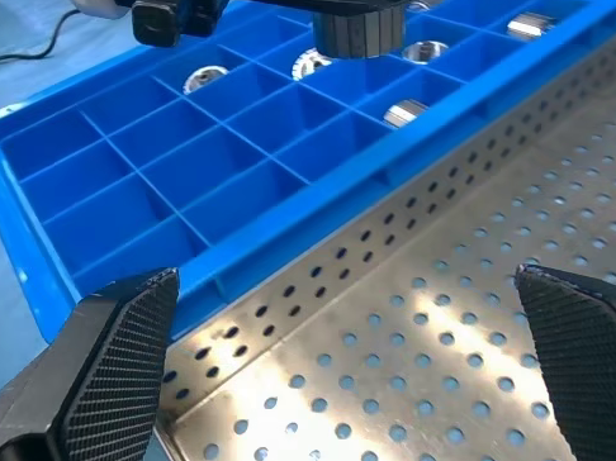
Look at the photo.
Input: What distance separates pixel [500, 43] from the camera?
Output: 0.329 metres.
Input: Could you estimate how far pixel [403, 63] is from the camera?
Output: 0.327 metres.
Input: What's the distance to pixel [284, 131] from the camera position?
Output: 0.331 metres.
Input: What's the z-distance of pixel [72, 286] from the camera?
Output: 0.201 metres.
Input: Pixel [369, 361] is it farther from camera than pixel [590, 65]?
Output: No.
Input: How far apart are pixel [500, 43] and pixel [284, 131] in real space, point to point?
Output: 0.152 metres.
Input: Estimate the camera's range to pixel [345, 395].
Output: 0.213 metres.
